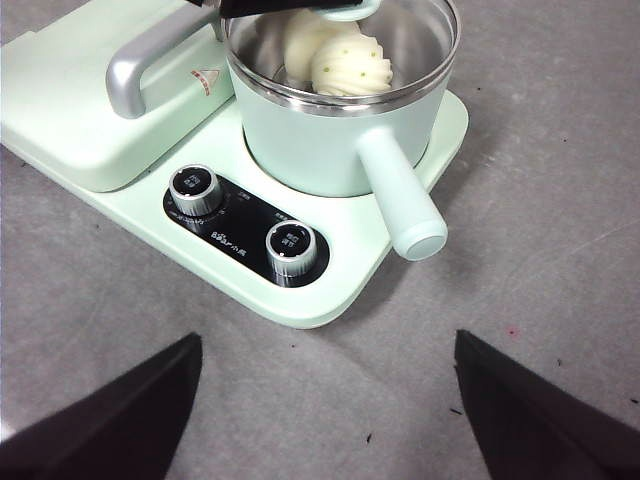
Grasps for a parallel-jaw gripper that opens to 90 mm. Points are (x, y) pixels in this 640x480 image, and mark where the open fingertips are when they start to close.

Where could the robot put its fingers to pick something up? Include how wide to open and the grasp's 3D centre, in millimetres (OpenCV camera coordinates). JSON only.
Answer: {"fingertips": [[176, 165], [221, 228]], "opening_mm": 70, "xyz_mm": [-94, -31, 328]}

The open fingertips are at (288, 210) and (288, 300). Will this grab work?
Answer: No

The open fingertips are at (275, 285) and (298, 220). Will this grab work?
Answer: Yes

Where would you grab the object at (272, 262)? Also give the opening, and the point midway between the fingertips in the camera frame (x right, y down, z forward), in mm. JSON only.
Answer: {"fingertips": [[252, 256], [331, 249]], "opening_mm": 54, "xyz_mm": [-24, 10, 305]}

